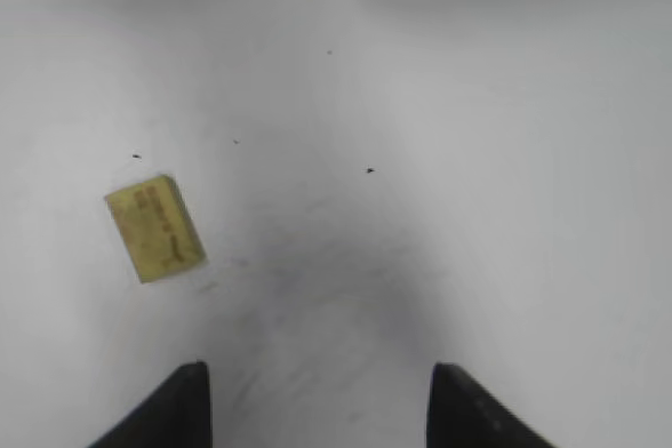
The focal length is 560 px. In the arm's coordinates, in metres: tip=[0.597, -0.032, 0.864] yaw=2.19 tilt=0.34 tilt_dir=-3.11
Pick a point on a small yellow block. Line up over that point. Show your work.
Small yellow block: at (152, 220)
Spot straight below the gripper: (270, 328)
Error right in the image ≈ -0.040 m
Error up in the image ≈ 0.041 m
Image right, in the arm's axes = (cos(yaw), sin(yaw)) = (cos(2.19), sin(2.19)) = (-0.580, 0.814)
Image up, in the arm's axes = (-sin(yaw), cos(yaw)) = (-0.814, -0.580)
Move = error right × image right + error up × image up = -0.040 × (-0.580, 0.814) + 0.041 × (-0.814, -0.580) = (-0.010, -0.056) m
New position = tip + move = (0.597, -0.032) + (-0.010, -0.056) = (0.587, -0.088) m
Length of the move = √((-0.010)² + (-0.056)²) = 0.057 m
Lined up before moving (within 0.02 m)? 0.057 ≥ 0.02, so no
